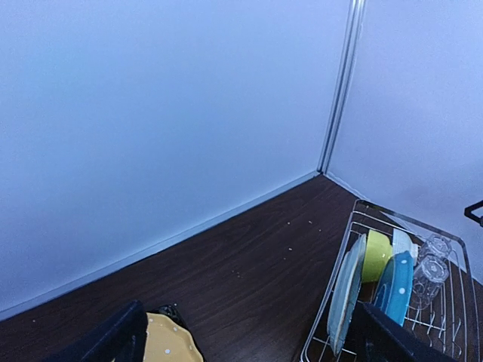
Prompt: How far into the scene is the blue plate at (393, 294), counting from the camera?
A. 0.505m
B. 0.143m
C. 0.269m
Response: C

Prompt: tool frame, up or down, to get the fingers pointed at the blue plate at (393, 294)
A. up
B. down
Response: B

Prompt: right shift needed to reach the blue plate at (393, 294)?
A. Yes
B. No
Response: A

